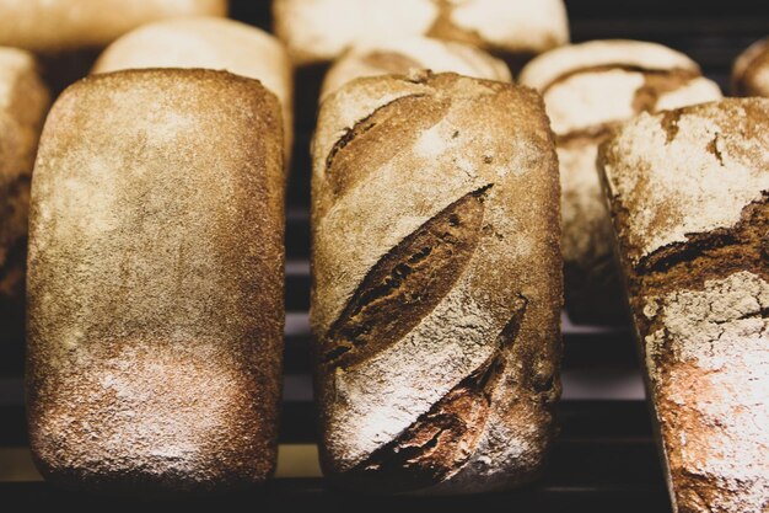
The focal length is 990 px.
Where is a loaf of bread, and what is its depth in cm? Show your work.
Location: (156, 284)
Edge pixels: (149, 491), (167, 70)
Size in pixels = sqrt((167 - 149)^2 + (491 - 70)^2) = 421 px
Real size: about 21.0 cm
Depth = focal length * real size / size in pixels = 990 * 21.0 / 421 = 49.4 cm
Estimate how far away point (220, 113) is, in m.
0.510
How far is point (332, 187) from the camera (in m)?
0.510
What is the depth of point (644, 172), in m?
0.507
